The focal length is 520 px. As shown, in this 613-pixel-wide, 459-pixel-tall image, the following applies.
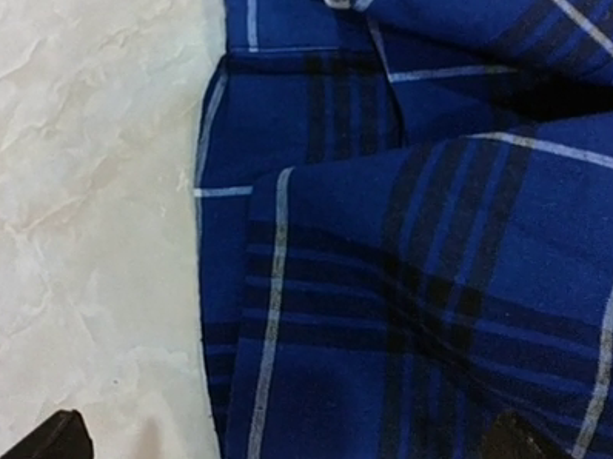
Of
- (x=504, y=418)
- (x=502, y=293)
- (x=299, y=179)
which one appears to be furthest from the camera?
(x=299, y=179)

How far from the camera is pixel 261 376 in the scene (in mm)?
157

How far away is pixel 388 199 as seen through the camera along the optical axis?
143mm

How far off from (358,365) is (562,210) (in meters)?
0.076

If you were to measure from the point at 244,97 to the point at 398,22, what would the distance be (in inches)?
2.34

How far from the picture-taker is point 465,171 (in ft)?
0.453

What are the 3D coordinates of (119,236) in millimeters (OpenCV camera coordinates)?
(-64, 3, 172)

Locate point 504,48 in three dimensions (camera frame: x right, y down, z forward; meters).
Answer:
(0.060, -0.053, 0.144)

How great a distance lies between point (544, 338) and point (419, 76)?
0.095 metres

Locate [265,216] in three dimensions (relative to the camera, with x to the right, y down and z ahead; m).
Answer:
(-0.013, -0.004, 0.166)

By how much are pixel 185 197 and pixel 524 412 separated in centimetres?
12.7

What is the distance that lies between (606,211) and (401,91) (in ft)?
0.255

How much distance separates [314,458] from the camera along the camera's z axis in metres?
0.151

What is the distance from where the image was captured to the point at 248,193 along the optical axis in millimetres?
172

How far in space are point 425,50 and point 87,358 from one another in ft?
0.518

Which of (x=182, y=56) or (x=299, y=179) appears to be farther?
(x=182, y=56)

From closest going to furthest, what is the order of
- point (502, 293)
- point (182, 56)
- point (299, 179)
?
point (502, 293)
point (299, 179)
point (182, 56)

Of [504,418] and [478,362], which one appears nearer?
[504,418]

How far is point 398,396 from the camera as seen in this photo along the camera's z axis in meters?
0.157

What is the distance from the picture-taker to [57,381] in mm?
163

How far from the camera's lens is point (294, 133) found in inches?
6.91

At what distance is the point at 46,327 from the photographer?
16.5cm

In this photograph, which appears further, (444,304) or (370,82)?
(370,82)
